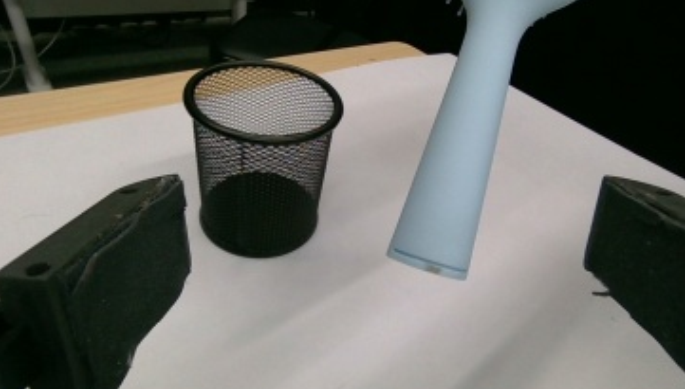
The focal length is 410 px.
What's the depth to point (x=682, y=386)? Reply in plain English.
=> It's 25.2 centimetres away.
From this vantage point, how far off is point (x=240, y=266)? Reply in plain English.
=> The camera is 26.8 centimetres from point (x=240, y=266).
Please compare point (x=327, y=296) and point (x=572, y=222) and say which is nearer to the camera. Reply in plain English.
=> Closer: point (x=327, y=296)
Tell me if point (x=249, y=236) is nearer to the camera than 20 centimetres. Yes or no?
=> no
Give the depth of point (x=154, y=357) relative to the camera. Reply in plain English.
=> The depth is 21.7 centimetres.
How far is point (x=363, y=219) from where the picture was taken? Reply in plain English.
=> About 32.0 centimetres.
